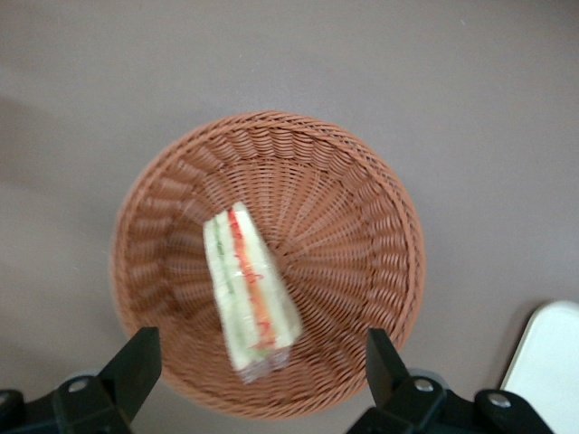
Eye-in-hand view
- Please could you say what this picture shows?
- The picture shows a sandwich lying in a round wicker basket on a grey surface, seen from above with black gripper fingers in the foreground.
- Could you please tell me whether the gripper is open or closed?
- It is open.
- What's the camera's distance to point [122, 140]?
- 363 mm
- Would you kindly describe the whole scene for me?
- A round, reddish-brown woven basket sits on a plain grey surface, with a wrapped sandwich with pale, green and red-orange layers inside it. The two black fingers of a gripper reach in from the bottom edge. Part of a white object with rounded corners is visible at the lower right.
